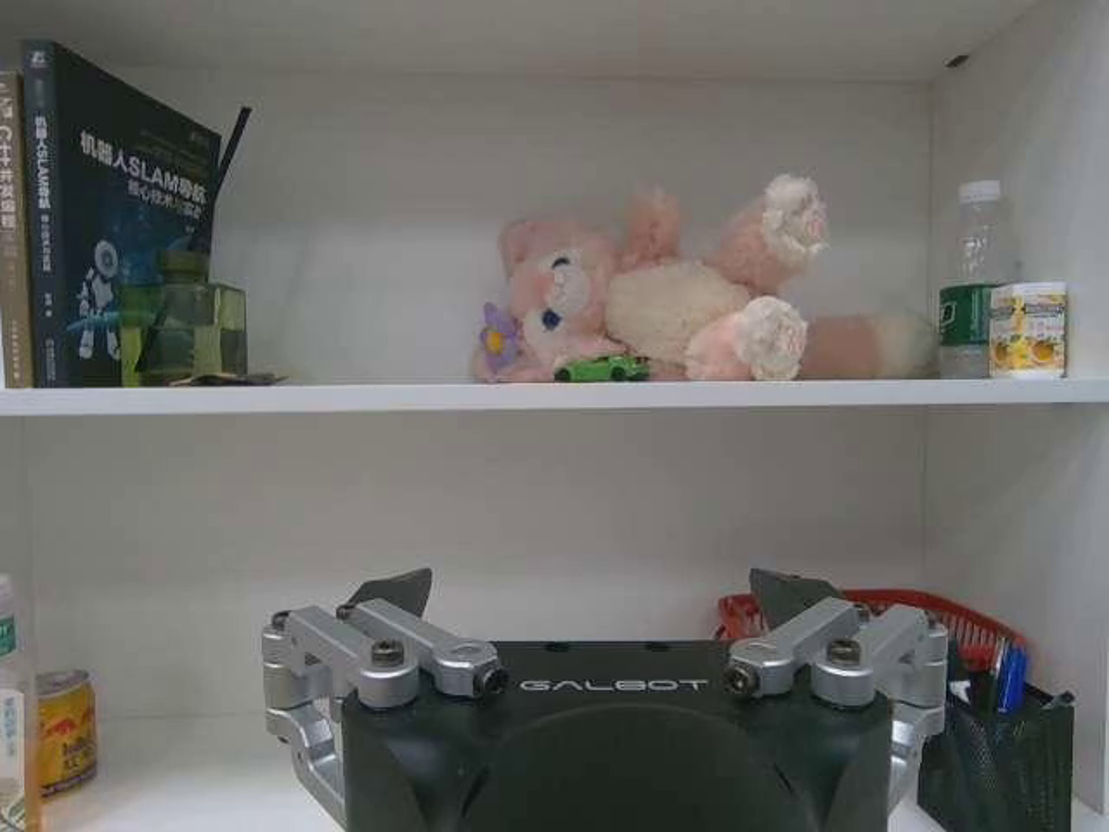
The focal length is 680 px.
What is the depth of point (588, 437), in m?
0.730
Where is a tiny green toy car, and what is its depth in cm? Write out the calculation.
Location: (607, 368)
Opposite edges: (560, 368), (648, 368)
Span in the image = 648 - 560 = 88 px
True span ≈ 7.4 cm
Distance = focal length × true span / span in the image = 680 × 7.4 / 88 = 57.2 cm
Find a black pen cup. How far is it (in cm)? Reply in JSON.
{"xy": [997, 746], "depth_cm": 48.8}
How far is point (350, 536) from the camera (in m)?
0.719
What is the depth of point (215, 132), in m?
0.675
